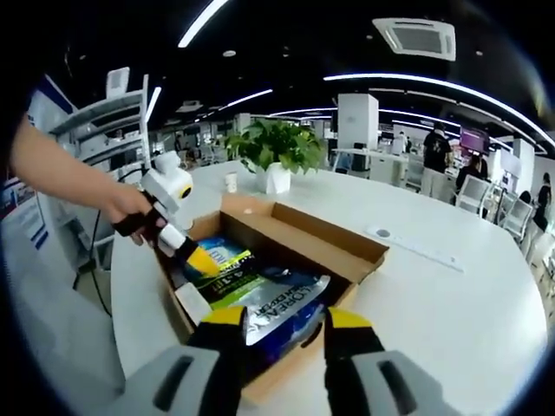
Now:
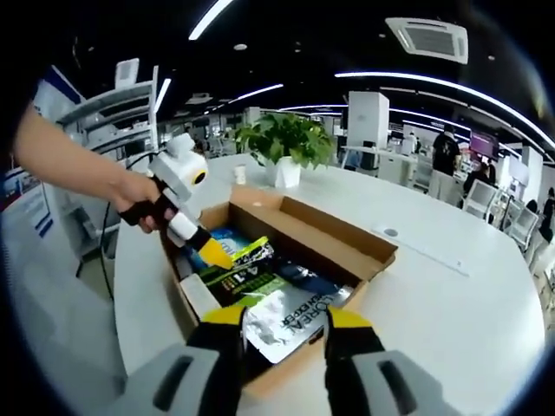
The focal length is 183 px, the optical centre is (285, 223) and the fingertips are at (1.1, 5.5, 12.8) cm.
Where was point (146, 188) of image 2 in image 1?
[138, 201]
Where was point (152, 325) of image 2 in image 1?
[149, 333]
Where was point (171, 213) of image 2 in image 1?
[163, 222]
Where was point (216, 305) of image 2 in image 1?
[209, 311]
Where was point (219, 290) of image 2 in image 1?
[212, 298]
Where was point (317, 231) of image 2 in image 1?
[308, 236]
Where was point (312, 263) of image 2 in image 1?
[302, 267]
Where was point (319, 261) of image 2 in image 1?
[309, 265]
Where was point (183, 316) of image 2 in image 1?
[179, 325]
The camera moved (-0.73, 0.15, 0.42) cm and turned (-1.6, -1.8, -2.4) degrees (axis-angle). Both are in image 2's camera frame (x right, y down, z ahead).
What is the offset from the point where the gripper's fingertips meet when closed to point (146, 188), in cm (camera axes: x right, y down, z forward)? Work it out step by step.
In image 1: (138, 201)
Lens distortion: too large to triangulate
Depth by eye ≈ 18.4 cm
Right of the camera ≈ -17.9 cm
Down from the camera ≈ -4.5 cm
From the fingertips = (right, down, depth) - fingertips = (-17.9, -4.5, 18.4) - (1.1, 5.5, 12.8) = (-19.0, -10.0, 5.6) cm
Is that point where the fingertips would close? no
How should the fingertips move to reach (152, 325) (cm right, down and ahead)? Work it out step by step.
In image 1: (149, 333)
Lens distortion: too large to triangulate
Depth by eye ≈ 18.5 cm
Right of the camera ≈ -19.7 cm
Down from the camera ≈ 15.1 cm
From the fingertips = (right, down, depth) - fingertips = (-19.7, 15.1, 18.5) - (1.1, 5.5, 12.8) = (-20.8, 9.6, 5.7) cm
Is that point where the fingertips would close? no
